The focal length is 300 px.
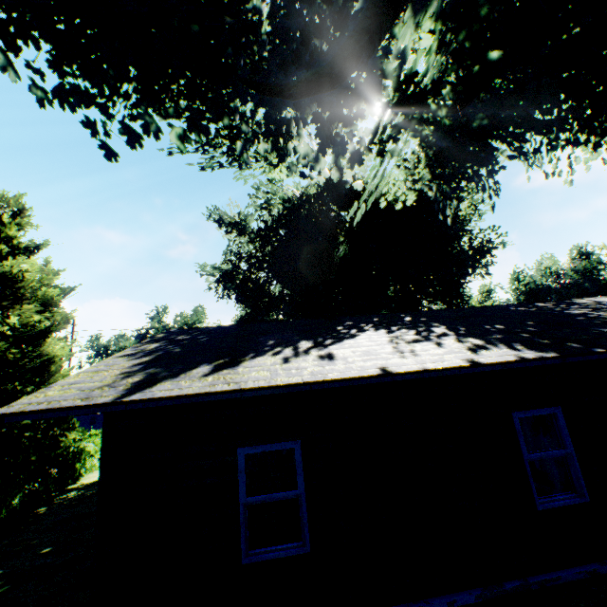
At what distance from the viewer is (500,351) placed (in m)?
5.03

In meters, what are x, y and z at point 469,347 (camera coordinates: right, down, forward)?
(2.95, 0.79, 5.41)

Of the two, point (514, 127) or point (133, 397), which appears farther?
point (514, 127)

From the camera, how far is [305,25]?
16.3 ft

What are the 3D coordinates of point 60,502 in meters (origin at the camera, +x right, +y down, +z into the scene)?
(-10.11, 8.26, 12.61)

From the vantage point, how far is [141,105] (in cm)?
657

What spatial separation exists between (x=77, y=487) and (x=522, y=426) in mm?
19066

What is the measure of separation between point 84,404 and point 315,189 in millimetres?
25030

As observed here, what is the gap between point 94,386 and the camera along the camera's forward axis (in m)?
4.41

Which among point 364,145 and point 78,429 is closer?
point 364,145

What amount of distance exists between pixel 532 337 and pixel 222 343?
654 cm

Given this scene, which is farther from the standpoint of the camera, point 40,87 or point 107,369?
point 40,87

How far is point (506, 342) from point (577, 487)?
285 cm

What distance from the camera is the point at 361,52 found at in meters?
3.50

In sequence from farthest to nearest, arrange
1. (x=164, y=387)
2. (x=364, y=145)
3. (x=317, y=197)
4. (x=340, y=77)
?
(x=317, y=197) → (x=364, y=145) → (x=164, y=387) → (x=340, y=77)

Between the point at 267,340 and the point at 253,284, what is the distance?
68.4 feet

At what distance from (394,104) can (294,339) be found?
4948 millimetres

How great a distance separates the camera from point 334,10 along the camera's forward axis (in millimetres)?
3676

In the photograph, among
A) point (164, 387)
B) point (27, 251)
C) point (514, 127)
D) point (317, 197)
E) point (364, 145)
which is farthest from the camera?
point (317, 197)

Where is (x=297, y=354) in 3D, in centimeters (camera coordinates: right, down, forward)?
(-12, 95, 568)

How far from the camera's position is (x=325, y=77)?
3.48 m

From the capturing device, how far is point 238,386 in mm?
4031

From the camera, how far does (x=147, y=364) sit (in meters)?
5.55
